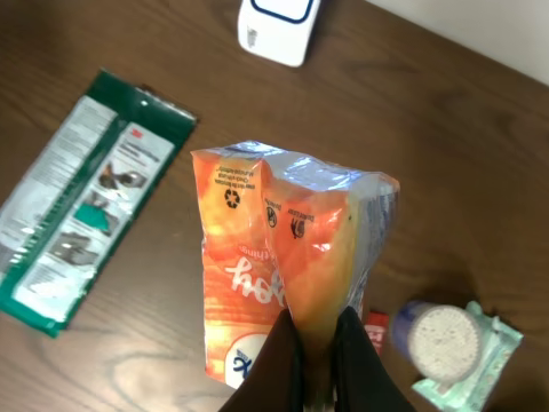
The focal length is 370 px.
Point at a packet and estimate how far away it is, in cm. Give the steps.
Position in the image: (34, 259)
Endpoints: (1, 310), (143, 90)
Apparent span = √((143 - 1)² + (310 - 90)²) = 262 px
Actual span ≈ 30.5 cm
Distance = focal length × actual span / apparent span = 370 × 30.5 / 262 = 43.1 cm
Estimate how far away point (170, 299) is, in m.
0.447
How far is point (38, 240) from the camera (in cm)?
42.6
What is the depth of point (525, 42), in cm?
48.3
